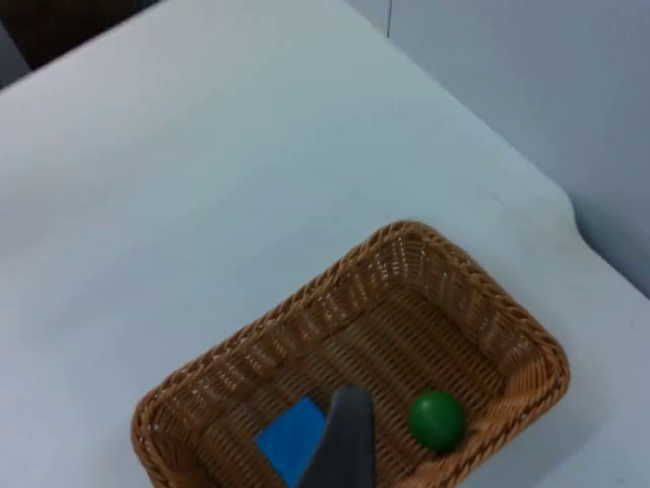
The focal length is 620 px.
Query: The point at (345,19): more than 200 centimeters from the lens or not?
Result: no
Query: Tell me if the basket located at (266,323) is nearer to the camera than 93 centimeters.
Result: yes
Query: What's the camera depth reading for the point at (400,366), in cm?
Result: 52.0
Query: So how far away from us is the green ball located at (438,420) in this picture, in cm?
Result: 46.3
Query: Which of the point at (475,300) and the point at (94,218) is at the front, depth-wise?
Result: point at (475,300)
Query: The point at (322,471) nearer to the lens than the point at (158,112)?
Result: yes
